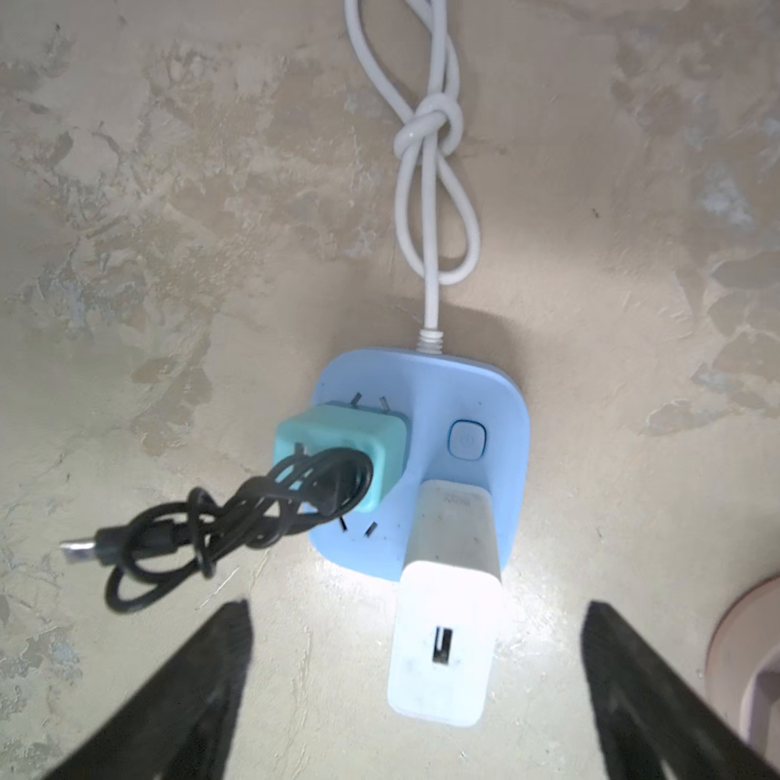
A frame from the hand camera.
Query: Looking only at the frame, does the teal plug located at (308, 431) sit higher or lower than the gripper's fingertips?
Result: Higher
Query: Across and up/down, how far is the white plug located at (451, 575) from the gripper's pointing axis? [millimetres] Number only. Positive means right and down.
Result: 10, 20
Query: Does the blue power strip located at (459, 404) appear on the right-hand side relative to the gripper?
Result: Yes
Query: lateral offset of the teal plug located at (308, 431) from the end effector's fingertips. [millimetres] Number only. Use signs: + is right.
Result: -38
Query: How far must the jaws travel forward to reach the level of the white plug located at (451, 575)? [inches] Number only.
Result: 1.3
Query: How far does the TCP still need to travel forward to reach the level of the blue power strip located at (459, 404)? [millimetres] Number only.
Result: 101
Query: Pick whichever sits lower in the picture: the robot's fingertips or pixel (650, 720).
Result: Pixel (650, 720)
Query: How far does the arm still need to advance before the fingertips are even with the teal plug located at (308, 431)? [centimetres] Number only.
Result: 6.6
